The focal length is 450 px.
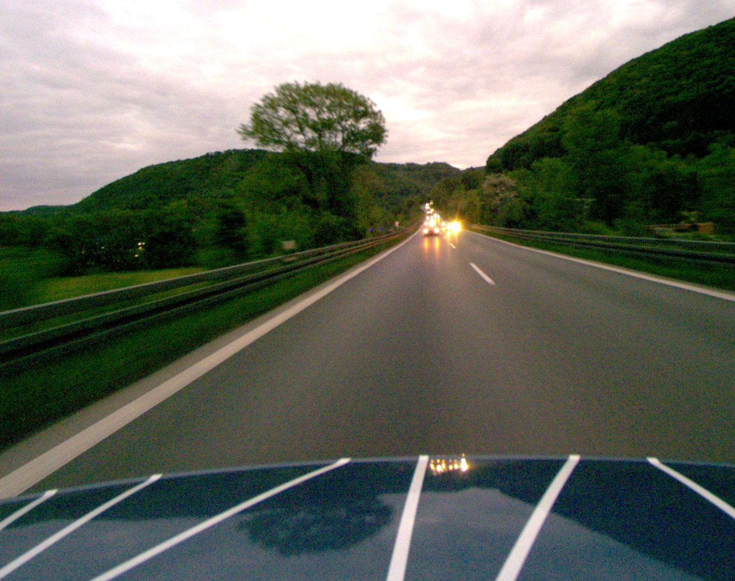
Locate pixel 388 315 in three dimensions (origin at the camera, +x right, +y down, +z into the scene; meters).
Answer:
(0.43, 0.44, 8.59)

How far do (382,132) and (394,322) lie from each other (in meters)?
41.7

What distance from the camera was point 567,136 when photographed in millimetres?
33857

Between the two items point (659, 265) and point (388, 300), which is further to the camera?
point (659, 265)

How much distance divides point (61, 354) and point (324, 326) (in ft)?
11.9

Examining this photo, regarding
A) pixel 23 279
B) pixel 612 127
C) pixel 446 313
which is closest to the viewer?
pixel 446 313

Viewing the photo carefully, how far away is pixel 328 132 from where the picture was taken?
4157 centimetres

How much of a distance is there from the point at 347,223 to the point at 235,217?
2834 centimetres

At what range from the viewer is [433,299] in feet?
33.0

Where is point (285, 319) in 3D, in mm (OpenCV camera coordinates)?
(-1488, 505, 8821)

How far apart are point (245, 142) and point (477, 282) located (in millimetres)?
39072

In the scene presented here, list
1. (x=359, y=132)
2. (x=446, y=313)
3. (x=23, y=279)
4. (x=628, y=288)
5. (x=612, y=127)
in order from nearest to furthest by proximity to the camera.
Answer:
1. (x=446, y=313)
2. (x=628, y=288)
3. (x=23, y=279)
4. (x=612, y=127)
5. (x=359, y=132)

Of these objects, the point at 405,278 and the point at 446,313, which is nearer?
the point at 446,313

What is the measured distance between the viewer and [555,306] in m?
8.48

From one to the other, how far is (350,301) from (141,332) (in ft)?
15.5

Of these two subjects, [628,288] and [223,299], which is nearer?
[223,299]

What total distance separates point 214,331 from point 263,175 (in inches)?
1422

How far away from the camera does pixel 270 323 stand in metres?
8.63

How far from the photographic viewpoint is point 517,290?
35.0 feet

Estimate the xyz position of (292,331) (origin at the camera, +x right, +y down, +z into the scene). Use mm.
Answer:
(-1192, 648, 7746)

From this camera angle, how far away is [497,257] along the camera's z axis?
2081 cm

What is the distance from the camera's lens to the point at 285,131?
43.2 meters

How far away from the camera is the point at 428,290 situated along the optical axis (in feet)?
37.7
